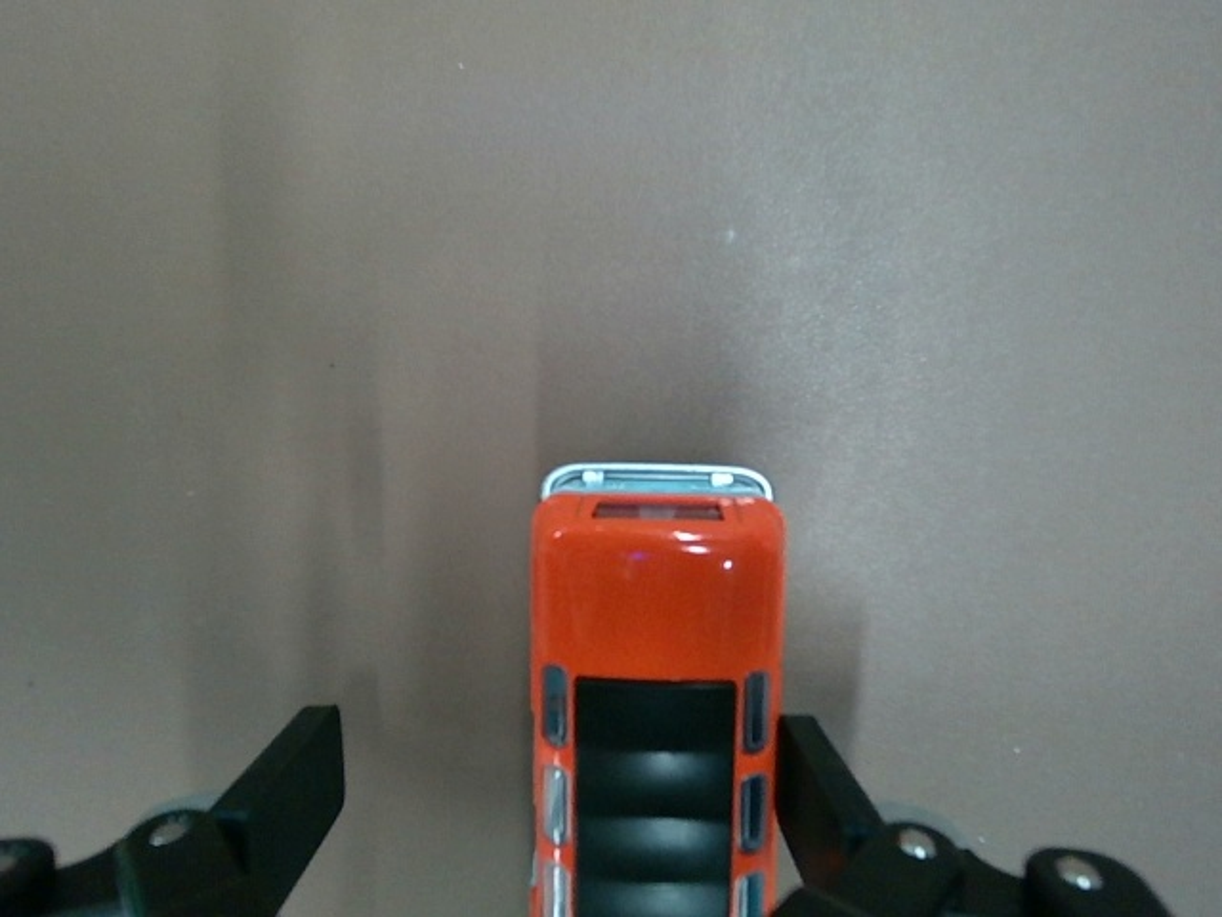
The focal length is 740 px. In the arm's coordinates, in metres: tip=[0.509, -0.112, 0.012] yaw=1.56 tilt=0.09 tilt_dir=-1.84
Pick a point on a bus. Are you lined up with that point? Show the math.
Bus: at (653, 709)
Going straight down, the gripper lands at: (567, 730)
Error right in the image: about 0.020 m
Error up in the image: about 0.017 m
Image right, in the arm's axes = (cos(yaw), sin(yaw)) = (cos(1.56), sin(1.56)) = (0.011, 1.000)
Image up, in the arm's axes = (-sin(yaw), cos(yaw)) = (-1.000, 0.011)
Move = error right * image right + error up * image up = 0.020 * (0.011, 1.000) + 0.017 * (-1.000, 0.011) = (-0.017, 0.020) m
New position = tip + move = (0.509, -0.112) + (-0.017, 0.020) = (0.492, -0.092) m
Distance to move = sqrt((-0.017)^2 + 0.020^2) = 0.026 m
Lined up (within 0.02 m)? 0.026 >= 0.02, so no
